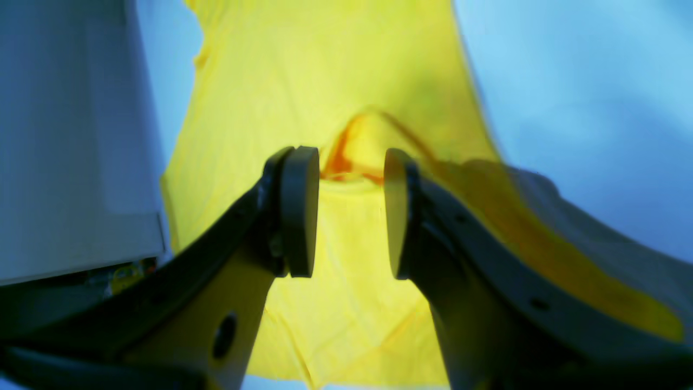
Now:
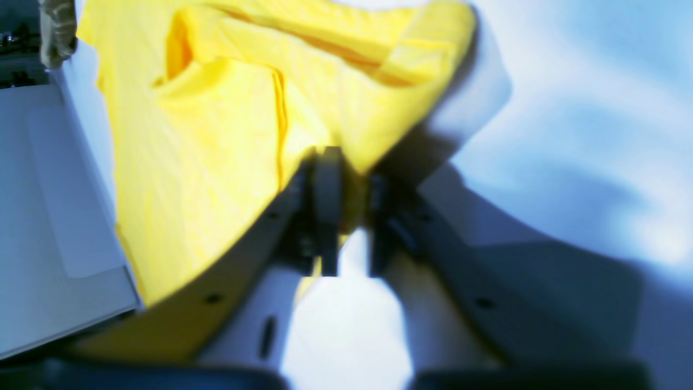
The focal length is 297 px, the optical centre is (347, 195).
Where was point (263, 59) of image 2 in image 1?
hidden
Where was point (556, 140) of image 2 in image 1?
out of view
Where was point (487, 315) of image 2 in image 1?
on the gripper
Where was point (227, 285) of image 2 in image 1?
on the gripper
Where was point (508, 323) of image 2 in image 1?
on the gripper
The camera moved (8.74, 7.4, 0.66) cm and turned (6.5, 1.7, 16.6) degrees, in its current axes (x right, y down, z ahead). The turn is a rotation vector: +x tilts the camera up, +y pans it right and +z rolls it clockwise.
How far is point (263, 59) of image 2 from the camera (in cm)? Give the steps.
Same point in image 1: hidden, so can't triangulate
Depth: about 13.9 cm
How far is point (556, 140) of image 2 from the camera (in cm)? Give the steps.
Same point in image 1: out of view, so can't triangulate
Depth: about 7.6 cm
